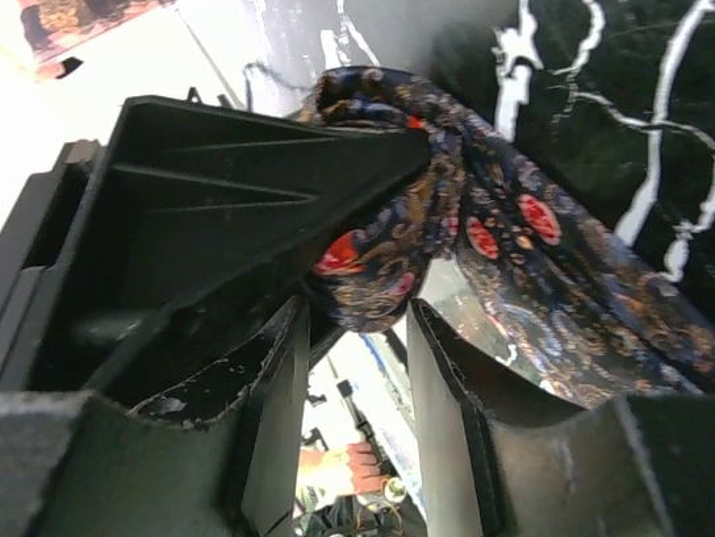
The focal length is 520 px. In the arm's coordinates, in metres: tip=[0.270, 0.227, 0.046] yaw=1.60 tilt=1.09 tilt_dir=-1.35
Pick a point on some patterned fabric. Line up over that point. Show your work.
Patterned fabric: pixel (597, 321)
Going straight down, the gripper lands at: (357, 305)
Offset right in the image ≈ 0.041 m
Offset up in the image ≈ 0.035 m (measured in the arm's xy plane; from this camera angle, the point appears below the landing spot)
Image right, in the arm's axes = (cos(yaw), sin(yaw)) = (cos(1.60), sin(1.60)) = (-0.029, 1.000)
Image up, in the arm's axes = (-sin(yaw), cos(yaw)) = (-1.000, -0.029)
Move = offset right · image right + offset up · image up = 0.041 · (-0.029, 1.000) + 0.035 · (-1.000, -0.029) = (-0.036, 0.040) m
Target = tip + move = (0.270, 0.227) + (-0.036, 0.040) = (0.234, 0.267) m
Distance to move = √((-0.036)² + 0.040²) = 0.054 m
Lined up to begin with (within 0.02 m)? 0.054 ≥ 0.02, so no
